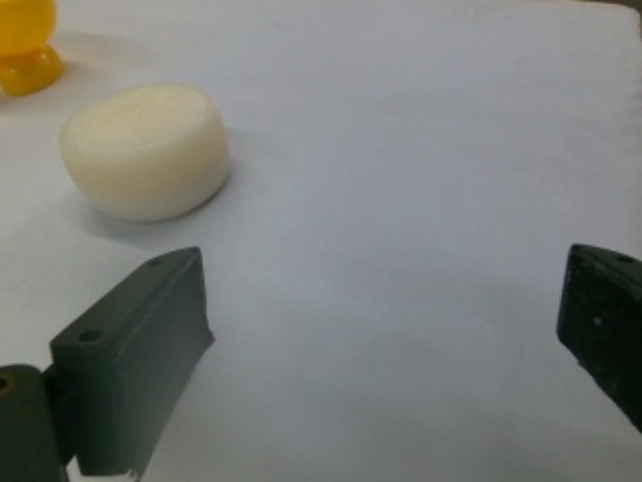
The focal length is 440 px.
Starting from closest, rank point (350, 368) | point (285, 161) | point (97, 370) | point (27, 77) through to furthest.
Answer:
point (97, 370)
point (350, 368)
point (285, 161)
point (27, 77)

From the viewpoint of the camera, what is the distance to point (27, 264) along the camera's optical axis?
7.13 inches

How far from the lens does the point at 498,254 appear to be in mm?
166

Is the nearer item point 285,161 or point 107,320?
point 107,320

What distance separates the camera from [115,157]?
16.8cm

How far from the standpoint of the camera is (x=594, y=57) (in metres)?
0.279

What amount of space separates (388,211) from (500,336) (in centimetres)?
7.1

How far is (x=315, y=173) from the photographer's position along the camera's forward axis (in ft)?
0.691

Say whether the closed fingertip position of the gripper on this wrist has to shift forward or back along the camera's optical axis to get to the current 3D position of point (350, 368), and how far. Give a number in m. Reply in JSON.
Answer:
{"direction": "forward", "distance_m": 0.026}

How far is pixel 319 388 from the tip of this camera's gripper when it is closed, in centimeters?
4.7

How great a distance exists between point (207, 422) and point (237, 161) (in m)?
0.132

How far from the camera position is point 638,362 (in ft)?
0.240

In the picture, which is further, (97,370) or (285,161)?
(285,161)

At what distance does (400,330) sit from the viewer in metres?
0.146

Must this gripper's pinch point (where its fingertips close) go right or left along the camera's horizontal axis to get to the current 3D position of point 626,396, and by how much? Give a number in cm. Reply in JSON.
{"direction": "right", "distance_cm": 4.1}

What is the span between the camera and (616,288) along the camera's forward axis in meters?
0.077

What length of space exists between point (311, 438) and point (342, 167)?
12.9cm

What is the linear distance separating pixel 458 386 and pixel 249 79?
23.4cm

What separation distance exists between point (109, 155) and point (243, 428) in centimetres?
11.2

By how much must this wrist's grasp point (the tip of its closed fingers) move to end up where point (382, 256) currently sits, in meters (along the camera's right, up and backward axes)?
(0.009, 0.001, -0.058)

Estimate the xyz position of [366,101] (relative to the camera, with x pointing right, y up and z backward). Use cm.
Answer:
(2.7, 8.3, -25.8)

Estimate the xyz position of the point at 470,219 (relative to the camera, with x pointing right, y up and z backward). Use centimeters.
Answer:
(6.3, 0.9, -18.0)

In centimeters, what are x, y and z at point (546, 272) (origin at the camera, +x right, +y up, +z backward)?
(8.4, -1.2, -15.8)

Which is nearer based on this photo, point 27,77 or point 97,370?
point 97,370

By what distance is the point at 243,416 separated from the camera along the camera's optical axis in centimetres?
13.0

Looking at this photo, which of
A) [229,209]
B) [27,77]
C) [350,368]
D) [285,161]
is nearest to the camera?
[350,368]

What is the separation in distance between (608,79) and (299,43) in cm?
21.0
